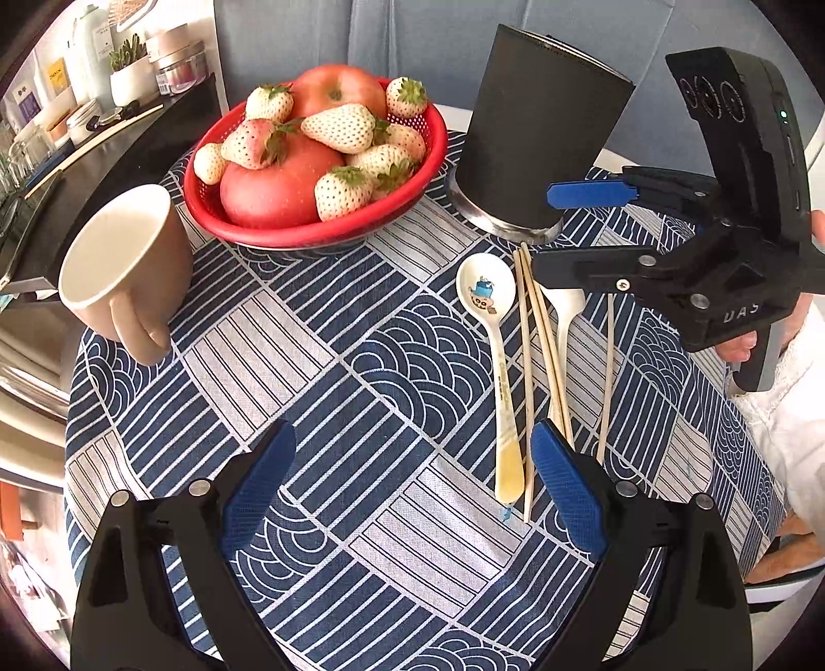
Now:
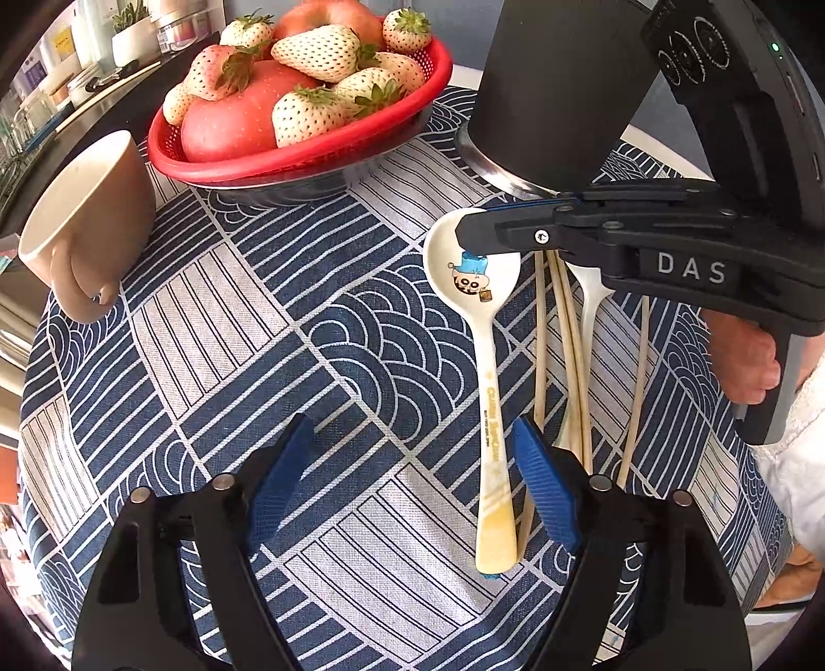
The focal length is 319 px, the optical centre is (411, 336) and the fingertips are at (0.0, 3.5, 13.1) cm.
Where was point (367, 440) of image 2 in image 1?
[405, 440]
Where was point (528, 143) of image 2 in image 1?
[510, 193]
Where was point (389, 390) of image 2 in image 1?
[418, 402]
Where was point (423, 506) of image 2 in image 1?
[452, 484]
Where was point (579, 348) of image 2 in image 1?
[556, 357]
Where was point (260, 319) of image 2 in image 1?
[309, 355]
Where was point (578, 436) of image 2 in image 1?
[561, 425]
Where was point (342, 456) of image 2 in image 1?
[388, 453]
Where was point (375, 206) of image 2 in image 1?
[388, 255]
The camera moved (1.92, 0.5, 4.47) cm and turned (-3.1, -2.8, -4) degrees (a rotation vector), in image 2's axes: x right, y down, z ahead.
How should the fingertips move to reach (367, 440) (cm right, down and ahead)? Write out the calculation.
In image 1: (405, 440)
Lens distortion: small
Corrected for the turn = (405, 440) rotated by (3.1, 2.8, 4) degrees = (414, 421)
Parallax in x = 414 − 367 = 47 px
Pixels from centre = 414 − 411 = 3 px
Depth = (focal length × move right − pixels from centre × move ahead) / parallax = (319 × 1.92 − 3 × 4.47) / 47 = (612.48 − 13.41) / 47 = 599.07 / 47 = 12.7 cm
Right of the camera ≈ -1.9 cm
Down from the camera ≈ 4.4 cm
From the fingertips = (right, down, depth) − fingertips = (-1.9, 4.4, 12.7) − (0.0, 3.5, 13.1) = (-1.9, 0.9, -0.4) cm
Between the fingers? yes
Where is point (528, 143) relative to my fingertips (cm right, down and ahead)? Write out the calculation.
In image 1: (510, 193)
Lens distortion: too large to triangulate
Depth by eye ≈ 15.9 cm
Right of the camera ≈ 7.1 cm
Down from the camera ≈ -11.8 cm
From the fingertips = (right, down, depth) − fingertips = (7.1, -11.8, 15.9) − (0.0, 3.5, 13.1) = (7.1, -15.3, 2.8) cm
Between the fingers? no
